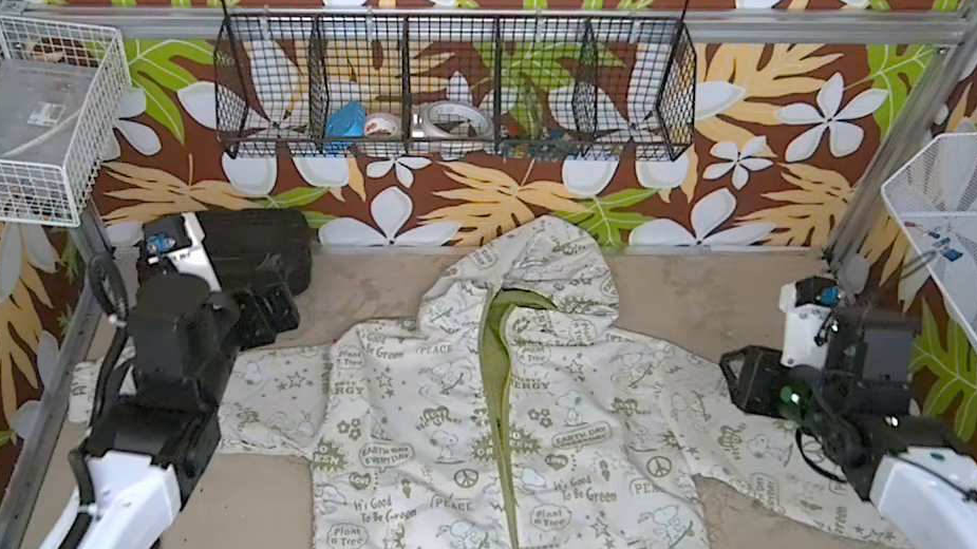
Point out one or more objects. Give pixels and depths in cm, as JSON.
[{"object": "blue object in basket", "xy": [351, 120], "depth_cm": 94.4}, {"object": "black wire shelf basket", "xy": [343, 70], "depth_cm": 97.7}, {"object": "larger tape roll", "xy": [472, 120], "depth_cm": 99.3}, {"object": "white wire basket", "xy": [19, 120], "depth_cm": 87.3}]
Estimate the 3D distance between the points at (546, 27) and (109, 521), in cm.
74.5
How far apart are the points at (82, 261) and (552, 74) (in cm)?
78.0
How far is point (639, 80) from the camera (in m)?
1.000
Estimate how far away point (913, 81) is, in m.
1.035
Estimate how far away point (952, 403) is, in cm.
101.0
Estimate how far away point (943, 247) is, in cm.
89.5
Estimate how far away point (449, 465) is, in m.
0.991
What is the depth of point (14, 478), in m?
1.031
